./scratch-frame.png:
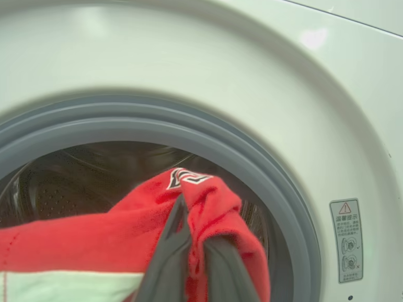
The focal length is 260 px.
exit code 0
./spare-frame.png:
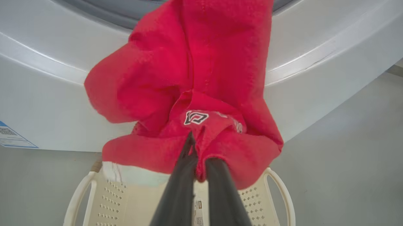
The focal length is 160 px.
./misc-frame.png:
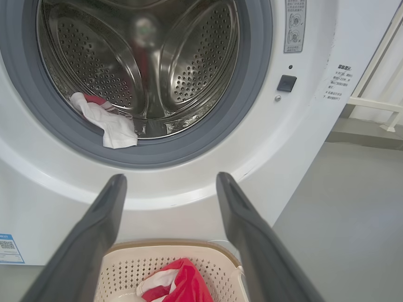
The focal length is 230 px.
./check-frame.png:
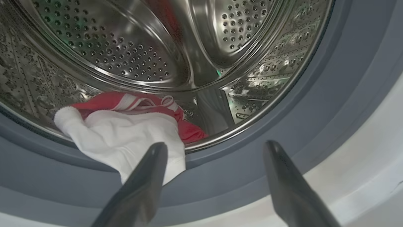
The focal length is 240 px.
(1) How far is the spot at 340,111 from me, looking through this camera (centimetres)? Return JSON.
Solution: {"answer_cm": 18.4}
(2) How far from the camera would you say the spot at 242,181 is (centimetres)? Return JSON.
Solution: {"answer_cm": 21.5}
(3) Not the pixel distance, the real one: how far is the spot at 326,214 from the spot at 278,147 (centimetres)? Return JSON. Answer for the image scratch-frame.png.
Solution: {"answer_cm": 6.6}
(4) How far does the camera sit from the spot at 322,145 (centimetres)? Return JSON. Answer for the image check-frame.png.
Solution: {"answer_cm": 19.2}
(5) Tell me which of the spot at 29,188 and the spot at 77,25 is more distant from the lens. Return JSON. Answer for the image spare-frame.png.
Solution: {"answer": "spot at 29,188"}
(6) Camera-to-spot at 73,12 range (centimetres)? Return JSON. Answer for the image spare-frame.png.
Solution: {"answer_cm": 15.3}
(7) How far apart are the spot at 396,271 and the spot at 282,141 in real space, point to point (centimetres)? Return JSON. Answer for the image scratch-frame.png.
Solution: {"answer_cm": 14.6}
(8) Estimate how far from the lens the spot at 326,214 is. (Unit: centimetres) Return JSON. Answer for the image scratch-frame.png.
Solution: {"answer_cm": 18.8}
